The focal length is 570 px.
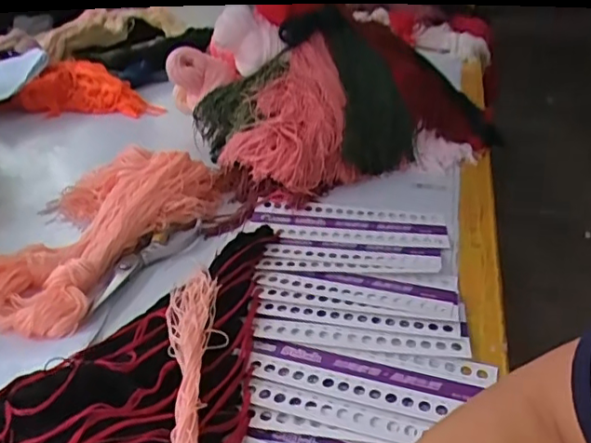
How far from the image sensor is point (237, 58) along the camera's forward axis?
35.52 inches

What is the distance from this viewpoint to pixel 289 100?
0.824m

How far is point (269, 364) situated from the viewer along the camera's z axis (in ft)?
1.671

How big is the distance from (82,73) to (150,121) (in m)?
0.208

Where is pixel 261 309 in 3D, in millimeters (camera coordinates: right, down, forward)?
(-34, 89, 576)

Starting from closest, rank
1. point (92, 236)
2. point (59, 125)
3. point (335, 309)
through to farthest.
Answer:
point (335, 309) → point (92, 236) → point (59, 125)

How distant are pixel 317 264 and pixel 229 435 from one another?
253 millimetres

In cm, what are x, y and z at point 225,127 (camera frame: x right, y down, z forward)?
(-10.7, -14.4, 87.5)

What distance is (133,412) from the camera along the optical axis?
1.378ft

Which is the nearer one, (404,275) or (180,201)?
(404,275)

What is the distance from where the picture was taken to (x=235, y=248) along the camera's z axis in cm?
64.6

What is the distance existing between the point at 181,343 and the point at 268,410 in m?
0.096

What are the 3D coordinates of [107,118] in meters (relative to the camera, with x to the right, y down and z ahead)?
(-0.367, -0.201, 1.113)

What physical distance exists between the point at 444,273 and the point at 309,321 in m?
0.171

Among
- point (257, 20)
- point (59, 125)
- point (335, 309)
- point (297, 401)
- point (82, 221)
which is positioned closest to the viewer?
point (297, 401)

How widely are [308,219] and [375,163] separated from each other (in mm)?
193

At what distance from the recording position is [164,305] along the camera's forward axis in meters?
0.555

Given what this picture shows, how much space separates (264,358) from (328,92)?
0.467 m

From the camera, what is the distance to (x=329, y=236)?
2.317 feet

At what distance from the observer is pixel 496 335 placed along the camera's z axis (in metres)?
0.539

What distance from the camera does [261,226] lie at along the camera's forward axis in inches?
27.71

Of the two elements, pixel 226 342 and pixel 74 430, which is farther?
pixel 226 342

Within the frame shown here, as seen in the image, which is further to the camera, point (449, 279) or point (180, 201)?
point (180, 201)
